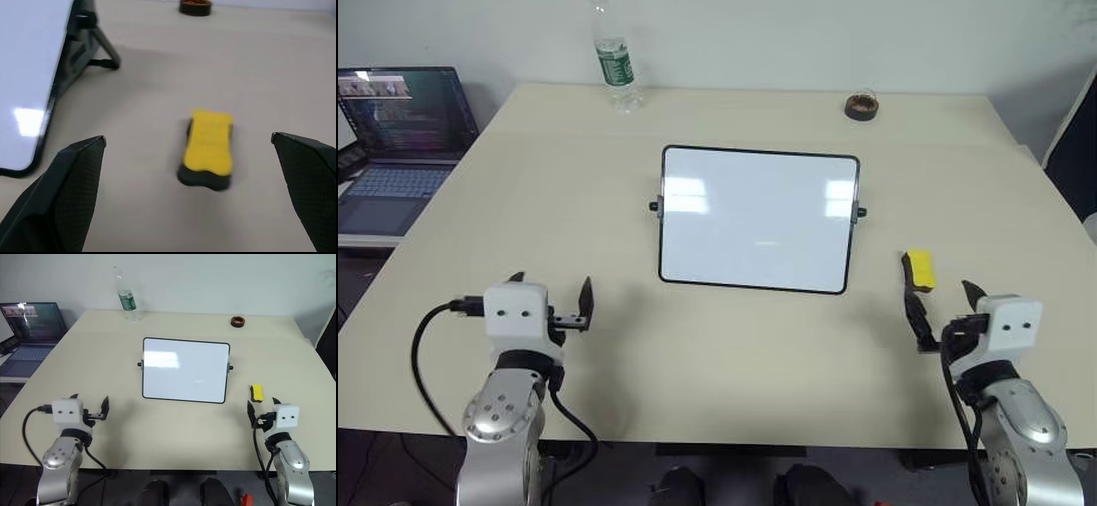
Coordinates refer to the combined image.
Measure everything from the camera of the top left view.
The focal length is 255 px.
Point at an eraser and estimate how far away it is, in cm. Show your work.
Position in the image: (208, 147)
Edges: (187, 145), (231, 154)
Size in the image = sqrt((231 - 187)^2 + (154 - 145)^2) = 45 px
Real size ≈ 3.4 cm
Distance from the camera = focal length * real size / size in the image = 255 * 3.4 / 45 = 19.3 cm
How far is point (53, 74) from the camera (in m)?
0.197
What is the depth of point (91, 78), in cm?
28.5
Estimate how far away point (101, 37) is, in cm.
25.6
